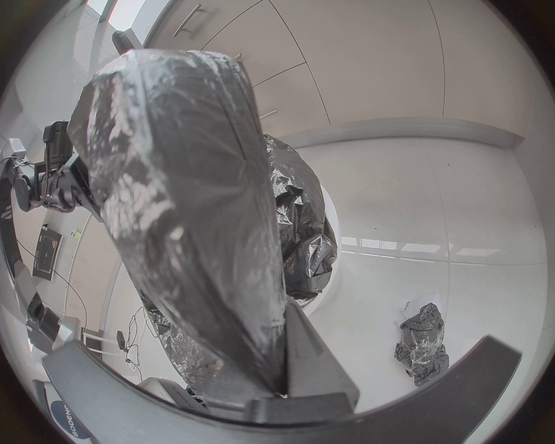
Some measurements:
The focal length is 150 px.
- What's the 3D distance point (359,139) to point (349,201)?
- 311 mm
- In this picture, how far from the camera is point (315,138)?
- 579 mm
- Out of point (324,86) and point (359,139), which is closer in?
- Point (324,86)
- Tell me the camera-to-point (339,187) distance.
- 444 mm
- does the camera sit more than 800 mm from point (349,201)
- No
